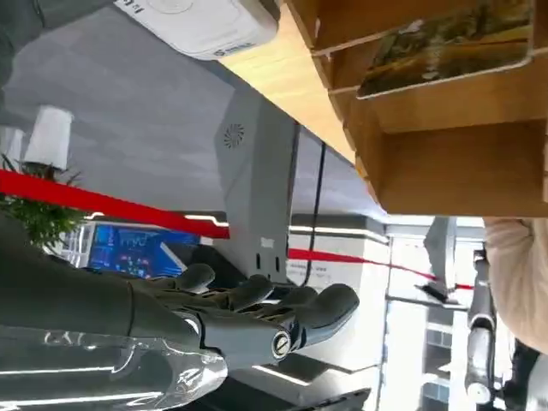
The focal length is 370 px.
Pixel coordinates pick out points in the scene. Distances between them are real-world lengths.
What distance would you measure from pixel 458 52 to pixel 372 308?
520.7cm

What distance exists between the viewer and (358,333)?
4787 millimetres

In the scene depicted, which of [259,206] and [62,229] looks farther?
[62,229]

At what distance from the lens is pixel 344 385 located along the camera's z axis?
468.6 cm

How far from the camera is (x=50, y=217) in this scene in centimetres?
243.8

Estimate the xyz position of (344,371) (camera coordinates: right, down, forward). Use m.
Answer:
(0.870, 2.065, 4.672)

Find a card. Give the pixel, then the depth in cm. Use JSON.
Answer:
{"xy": [445, 43], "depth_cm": 14.0}

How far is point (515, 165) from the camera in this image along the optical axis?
0.236 meters

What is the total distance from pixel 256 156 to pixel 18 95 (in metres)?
2.128

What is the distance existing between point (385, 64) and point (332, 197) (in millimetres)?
4216

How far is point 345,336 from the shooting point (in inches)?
184.47

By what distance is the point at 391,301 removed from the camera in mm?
5160

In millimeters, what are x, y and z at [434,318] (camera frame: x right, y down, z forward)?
(1994, 1420, 4777)

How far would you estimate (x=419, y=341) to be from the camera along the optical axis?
4830 millimetres

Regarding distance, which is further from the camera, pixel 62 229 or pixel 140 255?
pixel 140 255

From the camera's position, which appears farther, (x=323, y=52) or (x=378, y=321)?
(x=378, y=321)

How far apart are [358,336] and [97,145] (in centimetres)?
379.4

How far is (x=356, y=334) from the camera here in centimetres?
477.1
